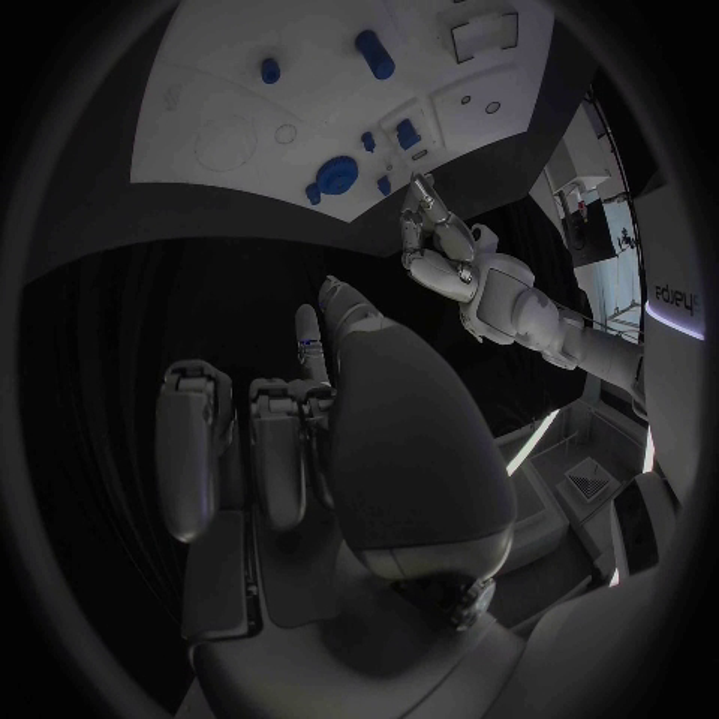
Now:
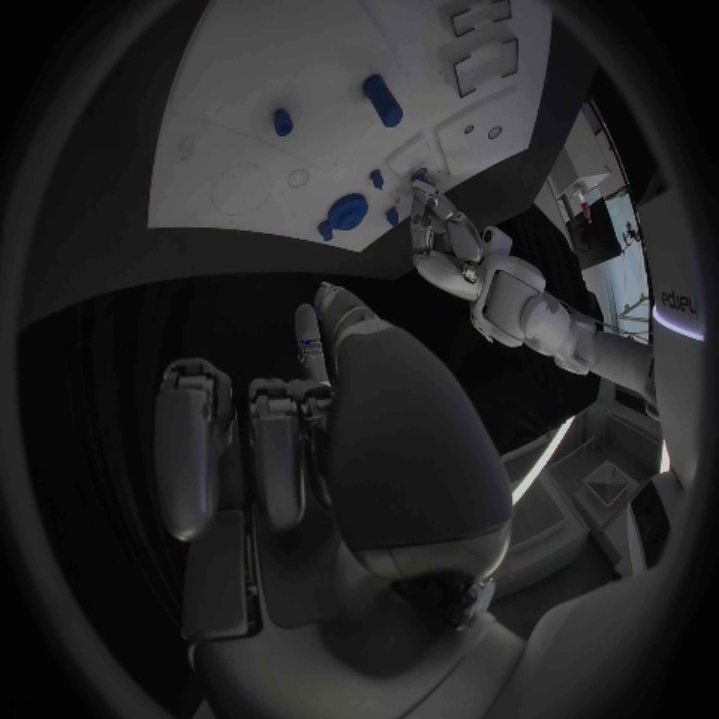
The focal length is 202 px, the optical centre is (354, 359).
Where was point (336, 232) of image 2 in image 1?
[324, 197]
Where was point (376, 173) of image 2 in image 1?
[368, 135]
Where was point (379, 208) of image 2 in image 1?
[370, 175]
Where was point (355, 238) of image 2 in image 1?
[344, 206]
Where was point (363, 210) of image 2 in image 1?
[353, 174]
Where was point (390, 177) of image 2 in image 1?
[382, 141]
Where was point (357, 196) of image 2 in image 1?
[347, 159]
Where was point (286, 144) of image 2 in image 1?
[274, 95]
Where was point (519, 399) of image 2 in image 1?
[505, 387]
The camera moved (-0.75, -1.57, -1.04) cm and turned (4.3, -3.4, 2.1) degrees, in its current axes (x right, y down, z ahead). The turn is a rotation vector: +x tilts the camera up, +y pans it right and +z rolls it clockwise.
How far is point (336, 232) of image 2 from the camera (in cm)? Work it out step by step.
Same point in image 1: (324, 197)
Lens distortion: too large to triangulate
Depth by eye: about 32.6 cm
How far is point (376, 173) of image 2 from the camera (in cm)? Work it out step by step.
Same point in image 1: (368, 135)
Lens distortion: too large to triangulate
Depth by eye: about 21.3 cm
